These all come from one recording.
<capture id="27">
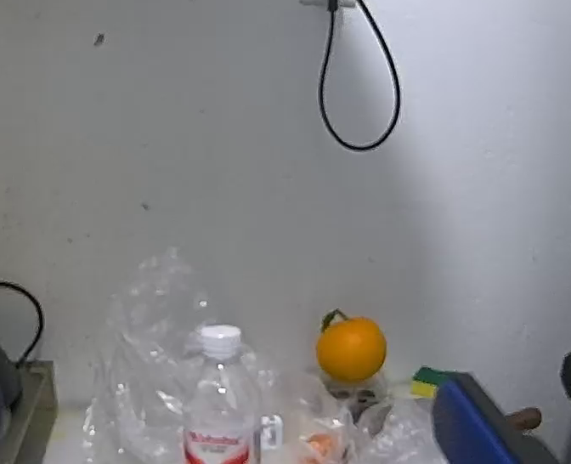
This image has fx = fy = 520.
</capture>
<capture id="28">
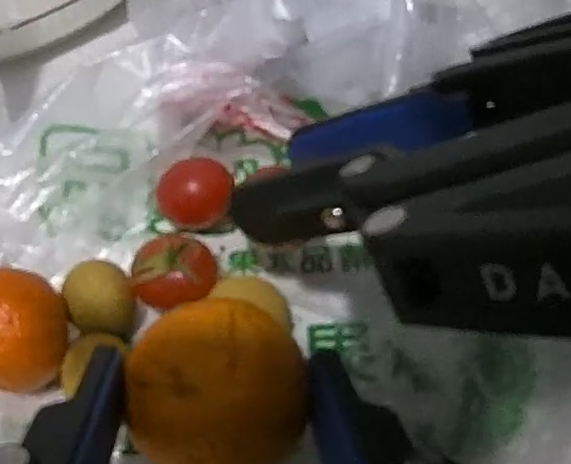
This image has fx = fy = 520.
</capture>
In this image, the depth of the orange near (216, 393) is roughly 0.099 m.
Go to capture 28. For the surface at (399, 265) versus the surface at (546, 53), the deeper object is the surface at (546, 53).
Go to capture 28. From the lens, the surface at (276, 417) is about 0.103 m away.
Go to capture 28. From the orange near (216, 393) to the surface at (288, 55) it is 0.111 m.
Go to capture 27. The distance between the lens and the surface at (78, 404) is 0.706 m.
